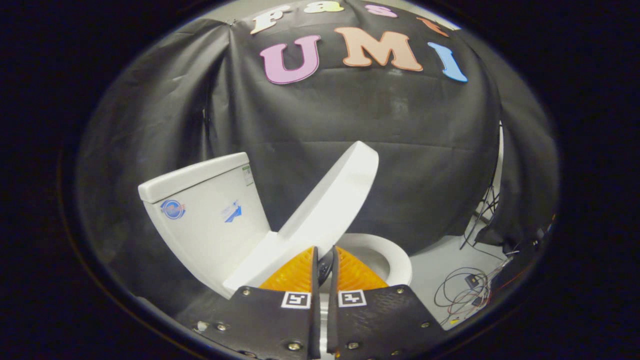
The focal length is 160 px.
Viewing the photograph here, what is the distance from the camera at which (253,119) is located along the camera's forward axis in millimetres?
782

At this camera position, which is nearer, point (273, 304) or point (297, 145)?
point (273, 304)

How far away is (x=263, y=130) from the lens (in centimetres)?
79.2

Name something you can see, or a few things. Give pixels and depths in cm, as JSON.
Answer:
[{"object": "tank", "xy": [204, 215], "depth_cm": 32.2}, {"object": "floor", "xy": [440, 265], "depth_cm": 64.6}]

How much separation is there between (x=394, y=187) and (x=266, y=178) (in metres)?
0.67

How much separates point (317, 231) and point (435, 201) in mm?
755

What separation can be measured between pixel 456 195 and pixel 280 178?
36.79 inches

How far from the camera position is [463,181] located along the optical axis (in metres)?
0.59

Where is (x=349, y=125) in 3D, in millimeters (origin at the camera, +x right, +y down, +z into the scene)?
(116, -307, 675)

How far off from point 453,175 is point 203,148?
4.191 ft

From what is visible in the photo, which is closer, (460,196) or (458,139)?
(458,139)

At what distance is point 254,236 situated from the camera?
0.52 meters

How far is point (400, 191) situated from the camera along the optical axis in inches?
27.19

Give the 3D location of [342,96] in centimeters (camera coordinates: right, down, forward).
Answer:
(8.7, -46.2, 63.3)

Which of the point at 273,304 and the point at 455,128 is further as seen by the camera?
the point at 455,128

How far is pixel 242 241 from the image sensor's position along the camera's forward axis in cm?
45.4

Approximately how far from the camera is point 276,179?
2.832 ft

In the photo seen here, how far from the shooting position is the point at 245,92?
73.5 cm
